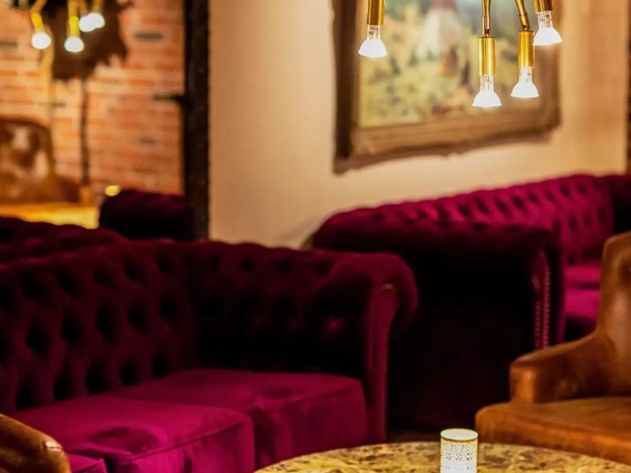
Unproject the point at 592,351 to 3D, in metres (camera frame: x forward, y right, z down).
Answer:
(4.34, 0.81, 0.34)

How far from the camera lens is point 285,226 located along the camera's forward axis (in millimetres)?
5538

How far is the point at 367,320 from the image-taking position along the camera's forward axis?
14.7 feet

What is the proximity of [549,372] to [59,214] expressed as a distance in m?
1.79

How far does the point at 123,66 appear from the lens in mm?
5053

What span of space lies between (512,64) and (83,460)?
385cm

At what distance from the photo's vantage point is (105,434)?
148 inches

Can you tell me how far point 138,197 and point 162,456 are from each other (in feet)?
5.10

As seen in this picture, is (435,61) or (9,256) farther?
(435,61)

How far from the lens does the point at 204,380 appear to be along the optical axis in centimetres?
442

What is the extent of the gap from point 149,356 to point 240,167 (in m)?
1.02

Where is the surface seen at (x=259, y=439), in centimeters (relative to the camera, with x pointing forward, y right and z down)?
(404, -15, 55)

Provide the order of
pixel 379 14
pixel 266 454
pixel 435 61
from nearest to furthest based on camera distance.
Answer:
pixel 379 14 → pixel 266 454 → pixel 435 61

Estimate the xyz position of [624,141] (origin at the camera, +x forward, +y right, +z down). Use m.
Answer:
(7.91, 1.65, -0.51)

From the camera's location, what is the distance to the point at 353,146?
18.8 feet

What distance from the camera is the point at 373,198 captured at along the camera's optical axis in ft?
19.6

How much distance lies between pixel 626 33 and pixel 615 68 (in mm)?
210

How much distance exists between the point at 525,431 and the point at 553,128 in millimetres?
3425

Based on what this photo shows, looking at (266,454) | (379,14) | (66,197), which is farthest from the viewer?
(66,197)

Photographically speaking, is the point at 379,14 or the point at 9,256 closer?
the point at 379,14

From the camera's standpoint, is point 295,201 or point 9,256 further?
point 295,201

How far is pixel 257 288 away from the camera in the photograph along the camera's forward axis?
4652mm

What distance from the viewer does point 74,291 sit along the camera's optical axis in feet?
14.2
